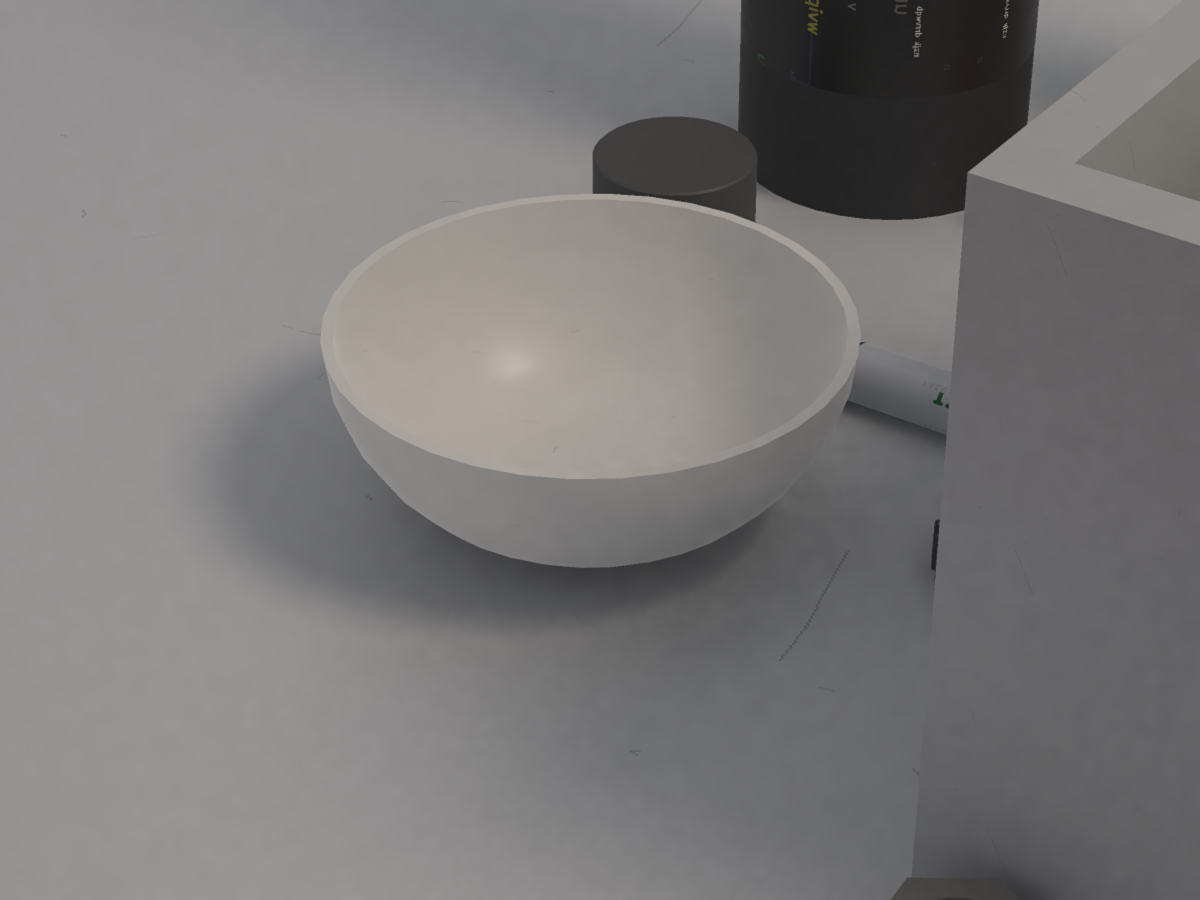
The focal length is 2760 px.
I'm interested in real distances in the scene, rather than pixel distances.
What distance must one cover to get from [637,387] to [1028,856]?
8.29 inches

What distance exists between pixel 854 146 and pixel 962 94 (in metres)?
0.034

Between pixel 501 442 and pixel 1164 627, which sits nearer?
pixel 1164 627

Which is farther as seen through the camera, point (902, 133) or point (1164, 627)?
point (902, 133)

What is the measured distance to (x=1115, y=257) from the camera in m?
0.474

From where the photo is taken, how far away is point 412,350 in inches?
27.93

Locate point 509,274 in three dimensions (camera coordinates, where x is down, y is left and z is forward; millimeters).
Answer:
(-46, 24, 726)

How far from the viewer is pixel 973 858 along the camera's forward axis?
0.565 metres

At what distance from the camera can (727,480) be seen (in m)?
0.628

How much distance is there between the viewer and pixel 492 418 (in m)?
0.717

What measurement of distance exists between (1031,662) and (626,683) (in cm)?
13.2

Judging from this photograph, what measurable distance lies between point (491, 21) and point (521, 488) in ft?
1.121

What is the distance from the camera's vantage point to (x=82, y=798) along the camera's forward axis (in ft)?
1.982

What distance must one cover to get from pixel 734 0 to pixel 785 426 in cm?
33.9

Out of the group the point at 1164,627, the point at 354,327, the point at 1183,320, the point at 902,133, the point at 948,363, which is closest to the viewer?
the point at 1183,320

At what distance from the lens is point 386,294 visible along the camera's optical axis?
2.306ft

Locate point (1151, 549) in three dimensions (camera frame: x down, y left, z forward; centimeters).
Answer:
(1.8, -10.0, 49.9)

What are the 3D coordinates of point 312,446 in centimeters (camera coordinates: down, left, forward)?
(-0.1, 7.5, 71.7)

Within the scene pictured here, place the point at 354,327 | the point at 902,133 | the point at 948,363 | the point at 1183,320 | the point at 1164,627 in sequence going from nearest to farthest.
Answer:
the point at 1183,320 < the point at 1164,627 < the point at 354,327 < the point at 948,363 < the point at 902,133

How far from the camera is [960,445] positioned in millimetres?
515

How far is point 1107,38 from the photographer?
913 millimetres

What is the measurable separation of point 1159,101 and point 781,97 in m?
0.303

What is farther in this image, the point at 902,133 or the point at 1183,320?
the point at 902,133
